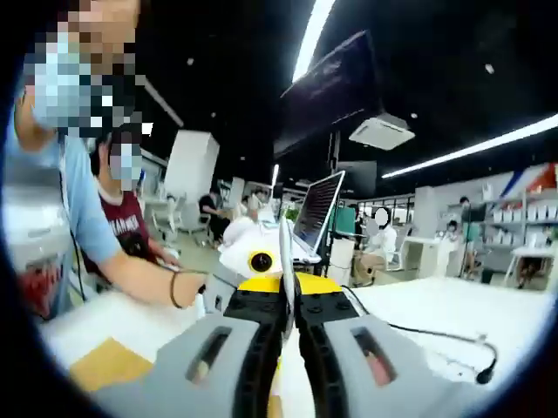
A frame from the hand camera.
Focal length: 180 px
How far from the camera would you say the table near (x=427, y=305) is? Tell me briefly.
The depth of the table near (x=427, y=305) is 0.35 m.
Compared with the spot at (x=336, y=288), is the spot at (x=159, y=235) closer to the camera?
no
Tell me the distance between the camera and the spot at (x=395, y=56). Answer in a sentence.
The estimated depth of the spot at (x=395, y=56) from the camera is 1.49 m.
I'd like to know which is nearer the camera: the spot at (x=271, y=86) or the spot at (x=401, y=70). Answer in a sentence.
The spot at (x=271, y=86) and the spot at (x=401, y=70) differ in depth, and the closer of them is the spot at (x=401, y=70).
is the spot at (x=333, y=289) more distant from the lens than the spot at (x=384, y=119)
no
